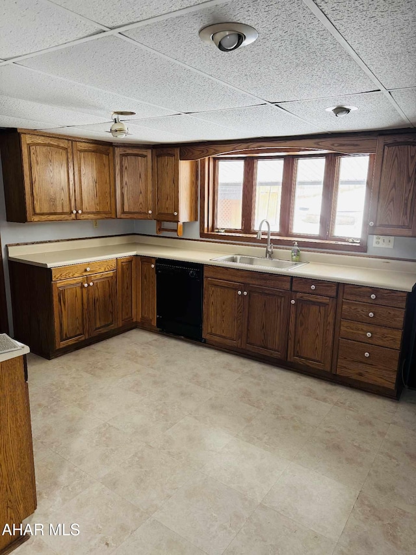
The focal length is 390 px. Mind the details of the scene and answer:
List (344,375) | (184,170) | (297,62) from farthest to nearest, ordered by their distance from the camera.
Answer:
(184,170) → (344,375) → (297,62)

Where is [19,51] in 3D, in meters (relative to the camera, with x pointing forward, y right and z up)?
(1.53, -0.74, 0.89)

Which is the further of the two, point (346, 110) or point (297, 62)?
point (346, 110)

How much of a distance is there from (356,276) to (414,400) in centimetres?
107

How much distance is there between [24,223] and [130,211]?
1139mm

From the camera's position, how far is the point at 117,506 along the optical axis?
1.95 m

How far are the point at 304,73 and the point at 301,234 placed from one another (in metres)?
2.34

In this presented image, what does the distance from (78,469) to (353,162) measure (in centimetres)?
328

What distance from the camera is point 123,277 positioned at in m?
4.25

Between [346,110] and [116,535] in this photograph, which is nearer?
[116,535]

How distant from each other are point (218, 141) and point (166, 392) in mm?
2509

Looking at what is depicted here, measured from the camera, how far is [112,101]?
2.35m

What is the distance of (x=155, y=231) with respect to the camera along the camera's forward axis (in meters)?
4.91

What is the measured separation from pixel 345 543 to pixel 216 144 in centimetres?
343

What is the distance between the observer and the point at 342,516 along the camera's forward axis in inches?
75.4

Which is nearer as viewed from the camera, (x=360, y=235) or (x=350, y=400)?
(x=350, y=400)

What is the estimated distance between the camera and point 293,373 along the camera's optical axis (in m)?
3.46

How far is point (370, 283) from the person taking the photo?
295 cm

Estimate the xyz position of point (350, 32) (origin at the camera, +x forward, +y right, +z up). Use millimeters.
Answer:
(1297, 479, 823)

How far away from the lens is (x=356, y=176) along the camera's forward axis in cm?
356

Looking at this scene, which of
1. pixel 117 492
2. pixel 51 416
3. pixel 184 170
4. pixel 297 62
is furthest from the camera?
pixel 184 170

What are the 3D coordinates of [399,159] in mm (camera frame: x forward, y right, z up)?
(2969, 1472, 905)

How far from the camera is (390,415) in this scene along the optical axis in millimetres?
2812
